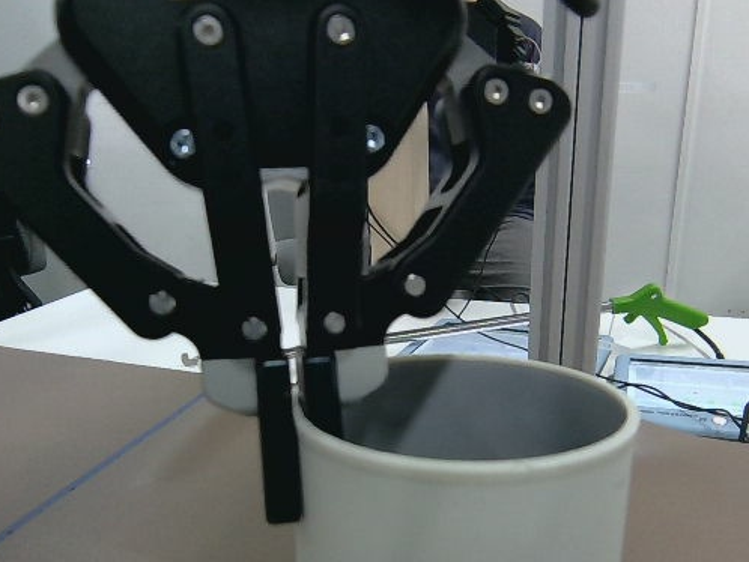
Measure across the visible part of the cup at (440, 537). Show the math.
True size ≈ 7.9 cm
Endpoints: (297, 537), (621, 537)
Apparent size = 621 - 297 = 324 px
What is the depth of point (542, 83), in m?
0.16
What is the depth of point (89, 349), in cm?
125.8
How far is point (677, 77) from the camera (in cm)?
219.5
